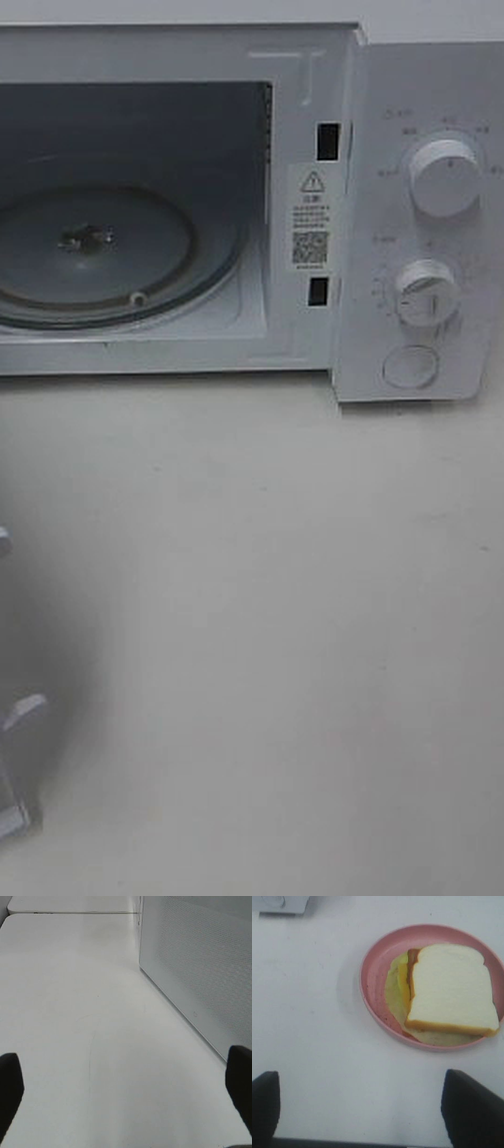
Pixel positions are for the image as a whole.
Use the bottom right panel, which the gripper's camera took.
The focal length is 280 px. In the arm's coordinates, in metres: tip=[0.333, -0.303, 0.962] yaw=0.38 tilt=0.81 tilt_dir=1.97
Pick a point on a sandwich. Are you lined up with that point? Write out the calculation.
Sandwich: pixel (449, 990)
Where the gripper would land, going straight down: (360, 1128)
Error right in the picture ≈ 0.114 m
Error up in the picture ≈ 0.162 m
Picture right, in the arm's axes = (cos(yaw), sin(yaw)) = (cos(0.38), sin(0.38)) = (0.929, 0.371)
Picture up, in the arm's axes = (-sin(yaw), cos(yaw)) = (-0.371, 0.929)
Move = error right · picture right + error up · picture up = 0.114 · (0.929, 0.371) + 0.162 · (-0.371, 0.929) = (0.046, 0.193) m
Goal = tip + move = (0.333, -0.303) + (0.046, 0.193) = (0.379, -0.110) m
Distance to move = √(0.046² + 0.193²) = 0.198 m
Lined up (within 0.02 m)? 0.198 ≥ 0.02, so no
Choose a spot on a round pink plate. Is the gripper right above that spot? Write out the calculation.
Round pink plate: pixel (375, 973)
Where the gripper would land, going straight down: (360, 1128)
Error right in the picture ≈ 0.022 m
Error up in the picture ≈ 0.223 m
Picture right, in the arm's axes = (cos(yaw), sin(yaw)) = (cos(0.38), sin(0.38)) = (0.929, 0.371)
Picture up, in the arm's axes = (-sin(yaw), cos(yaw)) = (-0.371, 0.929)
Move = error right · picture right + error up · picture up = 0.022 · (0.929, 0.371) + 0.223 · (-0.371, 0.929) = (-0.062, 0.215) m
Goal = tip + move = (0.333, -0.303) + (-0.062, 0.215) = (0.271, -0.088) m
Distance to move = √((-0.062)² + 0.215²) = 0.224 m
Lined up (within 0.02 m)? 0.224 ≥ 0.02, so no
